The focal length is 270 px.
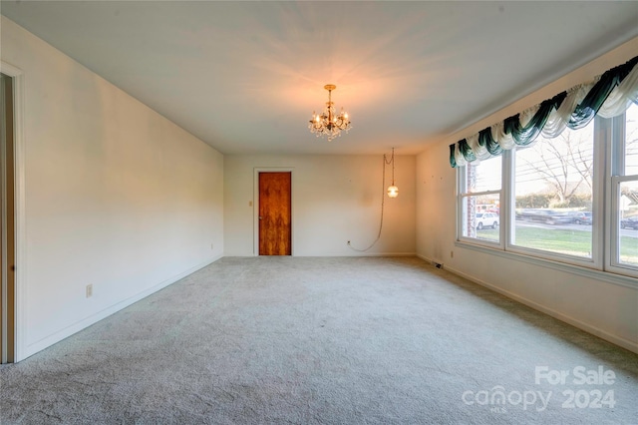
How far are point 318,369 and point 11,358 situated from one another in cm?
223

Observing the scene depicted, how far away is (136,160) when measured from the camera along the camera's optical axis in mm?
3264

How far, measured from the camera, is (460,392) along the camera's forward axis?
1.64 metres

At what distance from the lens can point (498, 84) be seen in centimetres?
285

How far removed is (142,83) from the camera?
2.82 m

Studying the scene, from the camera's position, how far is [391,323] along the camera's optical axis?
2.64 metres

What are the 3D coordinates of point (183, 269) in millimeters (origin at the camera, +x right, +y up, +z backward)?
(-2254, -956, -4449)

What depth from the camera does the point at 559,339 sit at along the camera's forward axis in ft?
7.48

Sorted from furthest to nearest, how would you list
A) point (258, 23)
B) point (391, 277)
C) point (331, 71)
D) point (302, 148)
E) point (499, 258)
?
point (302, 148) → point (391, 277) → point (499, 258) → point (331, 71) → point (258, 23)

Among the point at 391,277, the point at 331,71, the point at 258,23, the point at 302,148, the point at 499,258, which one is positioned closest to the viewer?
the point at 258,23

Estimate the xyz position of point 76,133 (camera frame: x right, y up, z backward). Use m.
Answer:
(-2.22, 0.73, -2.44)

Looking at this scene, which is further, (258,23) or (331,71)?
(331,71)

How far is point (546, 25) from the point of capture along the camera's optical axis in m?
1.93

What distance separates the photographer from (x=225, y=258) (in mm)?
6098

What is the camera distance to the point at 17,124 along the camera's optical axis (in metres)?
1.94

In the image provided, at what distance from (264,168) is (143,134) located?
317 cm

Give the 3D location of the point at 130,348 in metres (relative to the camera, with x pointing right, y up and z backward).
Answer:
(-1.53, -1.10, -2.16)

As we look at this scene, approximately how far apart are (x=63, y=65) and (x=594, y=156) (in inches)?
188

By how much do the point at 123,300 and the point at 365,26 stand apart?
3.63 m

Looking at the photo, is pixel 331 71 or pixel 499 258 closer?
pixel 331 71

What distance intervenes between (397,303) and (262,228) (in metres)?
4.10

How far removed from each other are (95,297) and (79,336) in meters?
0.39

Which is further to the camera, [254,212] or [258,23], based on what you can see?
[254,212]
